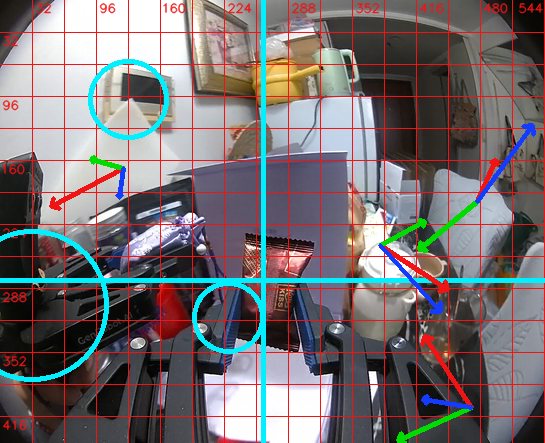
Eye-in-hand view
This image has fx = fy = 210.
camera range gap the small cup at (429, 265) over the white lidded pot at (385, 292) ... 95 millimetres
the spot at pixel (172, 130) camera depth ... 532 millimetres
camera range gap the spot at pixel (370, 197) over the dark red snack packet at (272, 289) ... 734 millimetres
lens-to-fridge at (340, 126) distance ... 765 millimetres
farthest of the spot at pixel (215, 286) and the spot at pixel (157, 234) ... the spot at pixel (215, 286)
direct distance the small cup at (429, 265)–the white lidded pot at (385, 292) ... 201 millimetres
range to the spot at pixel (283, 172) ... 254 millimetres
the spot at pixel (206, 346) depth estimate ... 69 millimetres
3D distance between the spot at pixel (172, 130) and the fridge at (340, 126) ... 654 millimetres
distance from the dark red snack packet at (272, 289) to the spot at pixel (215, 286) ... 270 millimetres
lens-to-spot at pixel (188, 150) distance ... 611 millimetres
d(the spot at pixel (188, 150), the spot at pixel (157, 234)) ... 568 millimetres
